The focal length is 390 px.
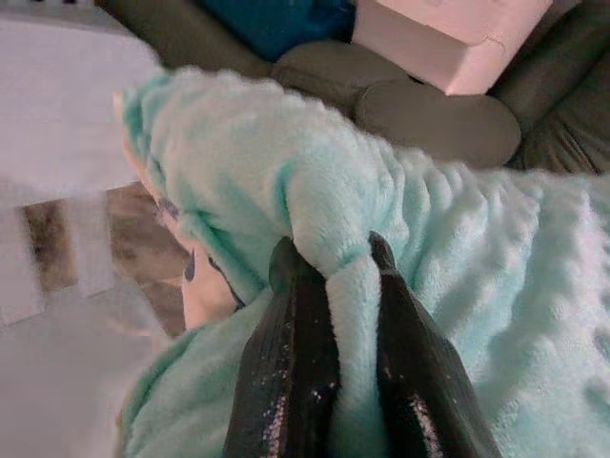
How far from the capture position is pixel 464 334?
0.321 feet

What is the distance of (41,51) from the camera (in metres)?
0.350

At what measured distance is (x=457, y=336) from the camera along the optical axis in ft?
0.316

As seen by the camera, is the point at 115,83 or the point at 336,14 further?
the point at 336,14

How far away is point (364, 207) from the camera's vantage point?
87 mm

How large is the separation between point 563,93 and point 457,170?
41.76 inches

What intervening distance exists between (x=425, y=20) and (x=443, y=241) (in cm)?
79.0

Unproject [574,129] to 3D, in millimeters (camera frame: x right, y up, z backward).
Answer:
(631, 248, -925)

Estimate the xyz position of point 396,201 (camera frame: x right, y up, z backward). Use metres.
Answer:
(0.026, 0.009, -0.119)

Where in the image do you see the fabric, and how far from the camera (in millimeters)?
[353, 286], 66 millimeters

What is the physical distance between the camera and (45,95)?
37.0 centimetres

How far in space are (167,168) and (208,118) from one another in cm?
1.9

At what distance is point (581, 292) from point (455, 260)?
40mm

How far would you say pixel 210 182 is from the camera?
0.103 metres

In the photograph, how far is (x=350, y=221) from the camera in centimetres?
7.6

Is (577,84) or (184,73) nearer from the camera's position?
(184,73)

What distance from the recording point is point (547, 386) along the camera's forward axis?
90 mm

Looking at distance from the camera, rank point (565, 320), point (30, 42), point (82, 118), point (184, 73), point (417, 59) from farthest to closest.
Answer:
point (417, 59) > point (82, 118) > point (30, 42) > point (184, 73) > point (565, 320)
